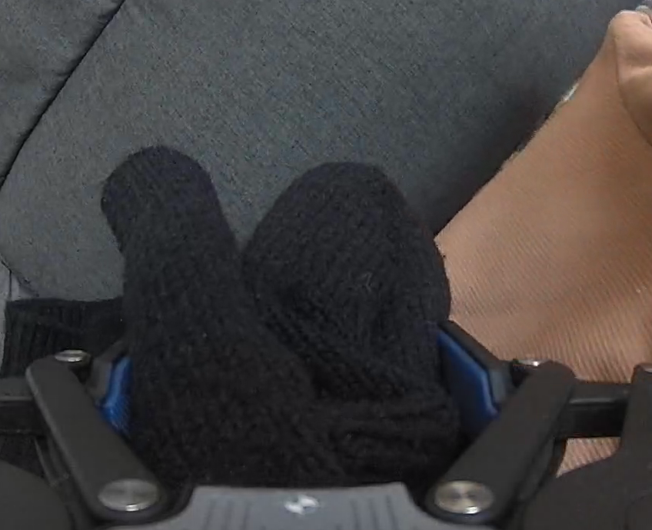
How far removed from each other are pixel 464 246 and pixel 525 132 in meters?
0.114

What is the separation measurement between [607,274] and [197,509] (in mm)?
172

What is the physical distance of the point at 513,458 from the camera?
6.9 cm

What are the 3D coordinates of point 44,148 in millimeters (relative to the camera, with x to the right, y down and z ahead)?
(-218, -86, 400)

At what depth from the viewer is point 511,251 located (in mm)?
235

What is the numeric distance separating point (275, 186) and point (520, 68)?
0.166 meters

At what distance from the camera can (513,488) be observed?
63mm

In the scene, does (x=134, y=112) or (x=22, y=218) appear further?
(x=22, y=218)

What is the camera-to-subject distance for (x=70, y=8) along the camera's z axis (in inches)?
13.83

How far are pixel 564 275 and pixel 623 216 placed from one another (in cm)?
3.2

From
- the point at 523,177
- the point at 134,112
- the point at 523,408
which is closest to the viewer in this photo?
the point at 523,408

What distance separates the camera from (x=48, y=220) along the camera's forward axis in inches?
16.62

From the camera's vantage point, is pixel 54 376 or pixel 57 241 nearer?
pixel 54 376

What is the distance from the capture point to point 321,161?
0.341 meters

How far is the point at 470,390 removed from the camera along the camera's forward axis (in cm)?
9.8

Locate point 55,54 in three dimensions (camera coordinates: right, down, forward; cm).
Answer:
(-19.9, -15.1, 36.8)

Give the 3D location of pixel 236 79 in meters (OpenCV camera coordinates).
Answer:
(-0.054, -0.111, 0.331)

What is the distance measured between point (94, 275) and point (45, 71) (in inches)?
6.40

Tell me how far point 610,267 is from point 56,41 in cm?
38.4

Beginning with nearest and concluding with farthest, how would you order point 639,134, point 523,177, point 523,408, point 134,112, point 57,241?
point 523,408 < point 639,134 < point 523,177 < point 134,112 < point 57,241

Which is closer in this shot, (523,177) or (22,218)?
(523,177)

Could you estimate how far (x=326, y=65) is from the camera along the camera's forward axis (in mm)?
317

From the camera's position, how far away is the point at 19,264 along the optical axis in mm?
470
